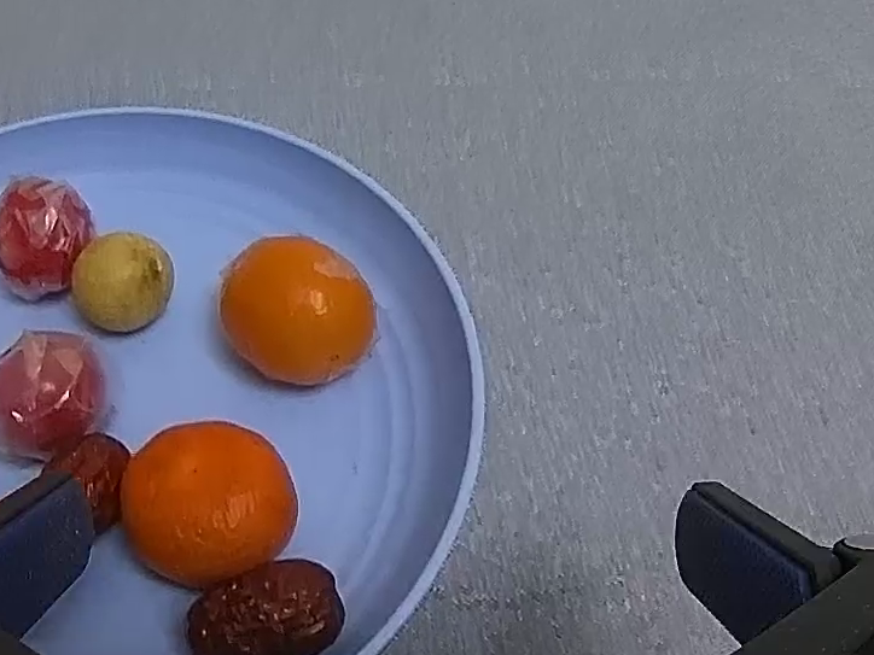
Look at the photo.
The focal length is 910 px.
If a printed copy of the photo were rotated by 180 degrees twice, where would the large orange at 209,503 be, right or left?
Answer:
Left
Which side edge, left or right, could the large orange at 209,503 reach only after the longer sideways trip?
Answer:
Right
